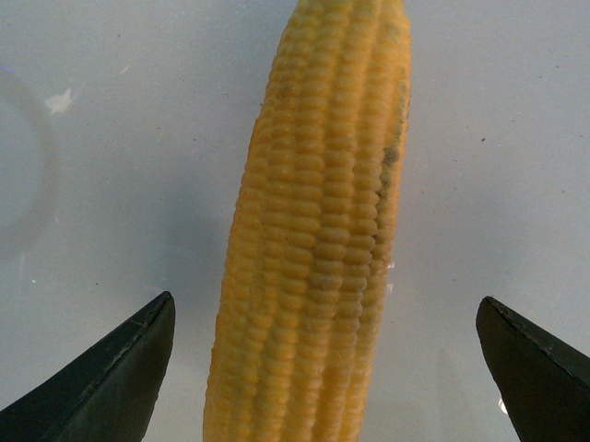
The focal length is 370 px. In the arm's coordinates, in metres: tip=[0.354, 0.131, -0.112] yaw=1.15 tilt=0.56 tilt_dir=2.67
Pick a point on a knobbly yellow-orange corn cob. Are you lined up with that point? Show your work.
Knobbly yellow-orange corn cob: at (313, 184)
Spot straight below the gripper: (324, 307)
Gap right in the image ≈ -0.004 m
Gap up in the image ≈ 0.032 m
Image right, in the arm's axes = (cos(yaw), sin(yaw)) = (cos(1.15), sin(1.15)) = (0.408, 0.913)
Image up, in the arm's axes = (-sin(yaw), cos(yaw)) = (-0.913, 0.408)
Move = gap right * image right + gap up * image up = -0.004 * (0.408, 0.913) + 0.032 * (-0.913, 0.408) = (-0.031, 0.009) m
Target = tip + move = (0.354, 0.131) + (-0.031, 0.009) = (0.323, 0.140) m
Length of the move = sqrt((-0.031)^2 + 0.009^2) = 0.032 m
Lined up (within 0.02 m)? 0.032 >= 0.02, so no
